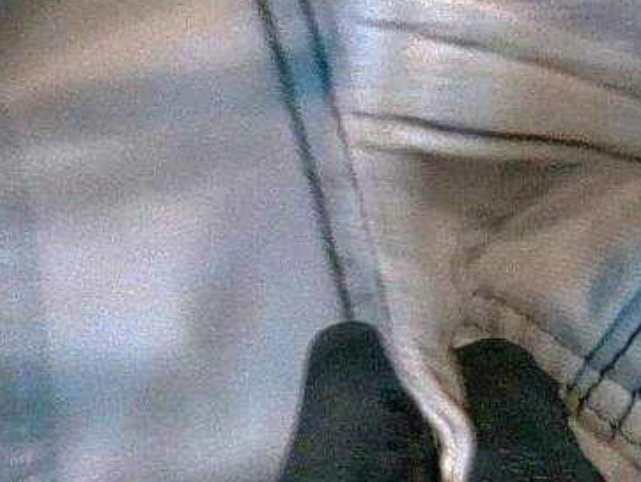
1. In this picture, how far from the camera is the spot at pixel <633, 399>?
~91 millimeters
2. What's the camera depth reading for the spot at pixel <629, 449>?
~90 millimeters
3. What depth would a depth sensor at the camera report for the spot at pixel <618, 381>?
~92 millimeters
4. The spot at pixel <526, 305> — depth?
~98 millimeters
